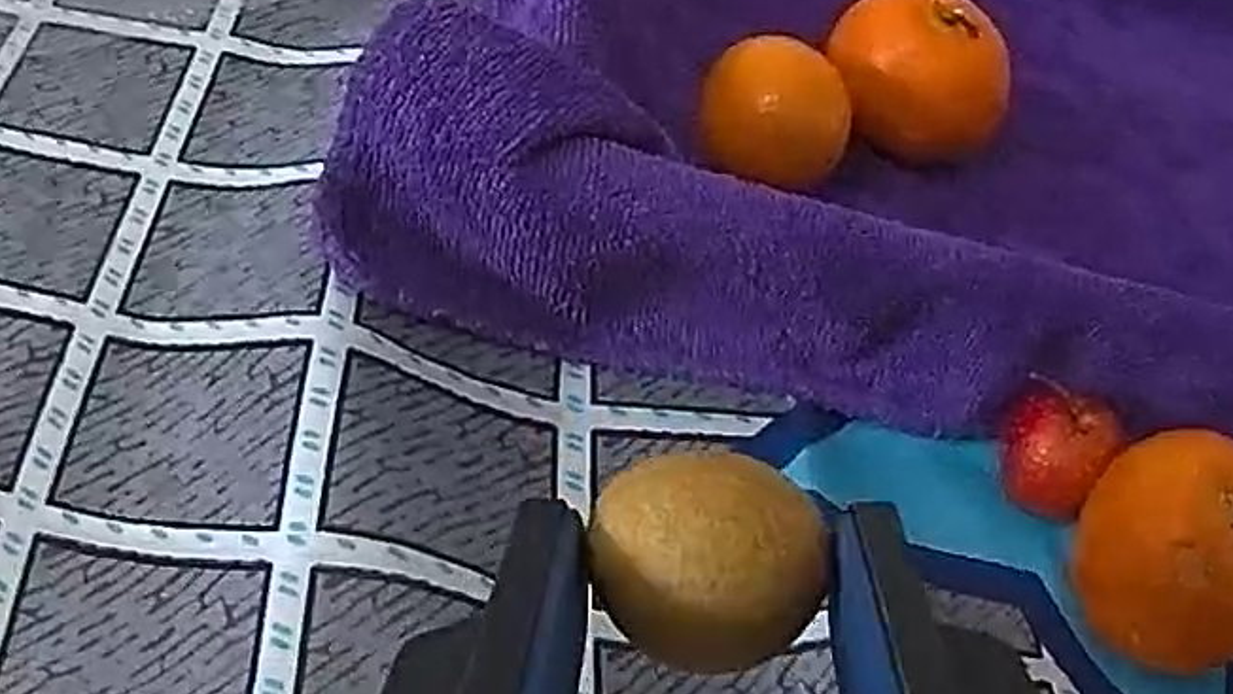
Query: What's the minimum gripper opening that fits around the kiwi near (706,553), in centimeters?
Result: Around 2.4 cm across.
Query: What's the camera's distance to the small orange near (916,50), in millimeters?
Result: 247 mm, roughly.
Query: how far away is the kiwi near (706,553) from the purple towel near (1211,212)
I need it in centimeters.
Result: It comes to 23.4 cm.
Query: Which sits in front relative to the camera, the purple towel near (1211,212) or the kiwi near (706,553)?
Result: It looks like the kiwi is nearer.
